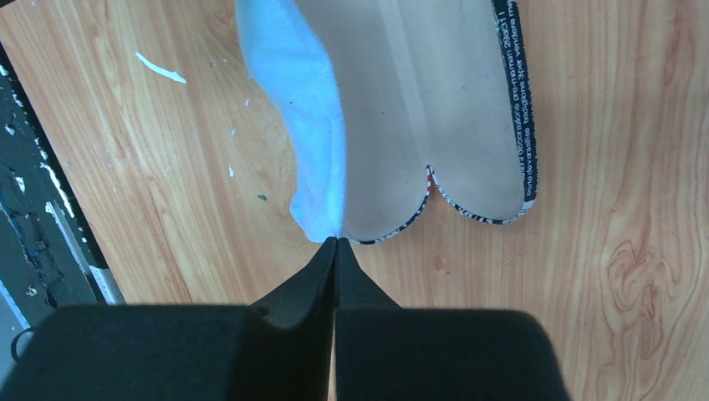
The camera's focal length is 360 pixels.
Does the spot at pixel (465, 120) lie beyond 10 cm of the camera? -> yes
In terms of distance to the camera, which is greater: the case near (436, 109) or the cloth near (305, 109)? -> the case
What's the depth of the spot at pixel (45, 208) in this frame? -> 28.1 cm
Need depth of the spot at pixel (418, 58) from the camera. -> 17.3 cm
